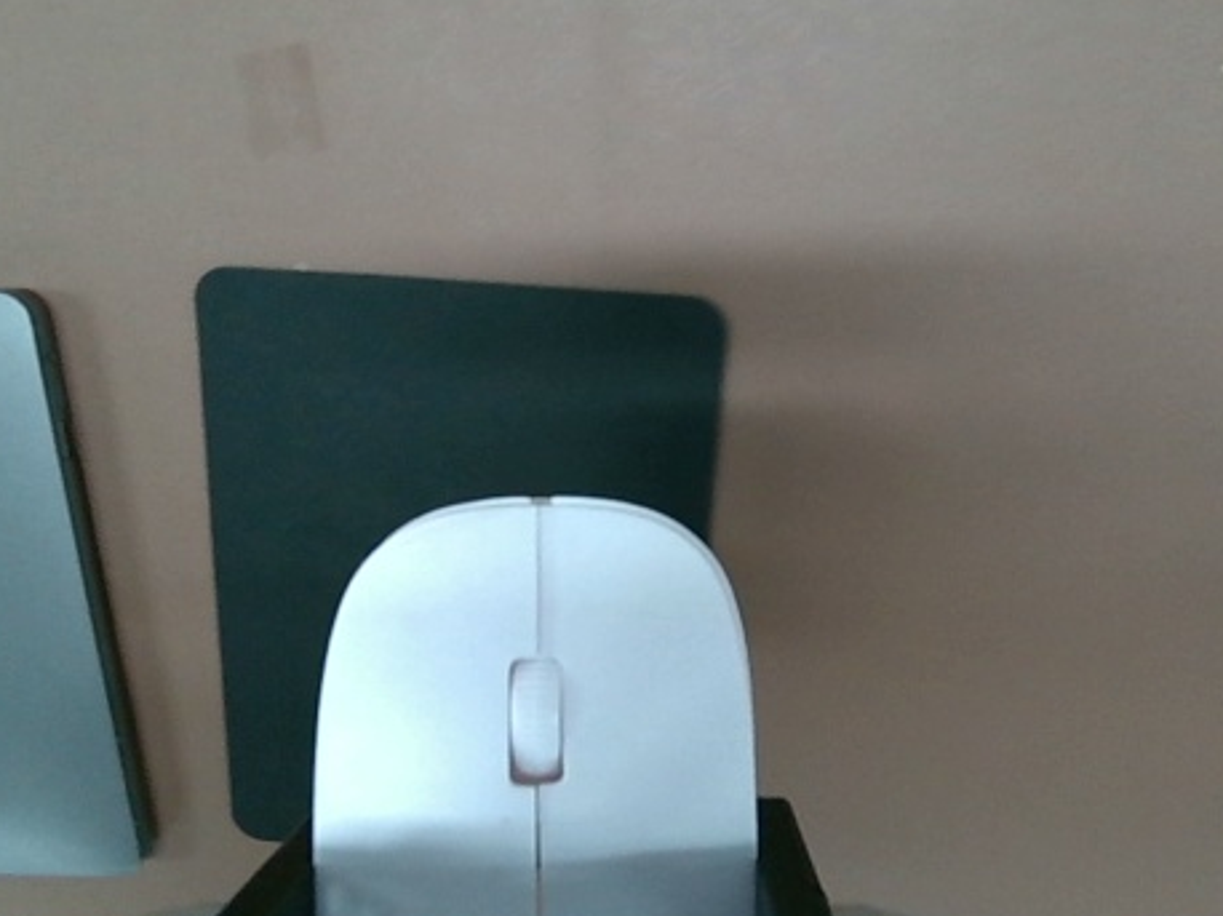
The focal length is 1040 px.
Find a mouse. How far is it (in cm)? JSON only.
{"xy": [532, 831], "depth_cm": 13.6}
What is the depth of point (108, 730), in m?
0.351
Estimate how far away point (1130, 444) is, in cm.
31.0
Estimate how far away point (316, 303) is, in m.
0.313
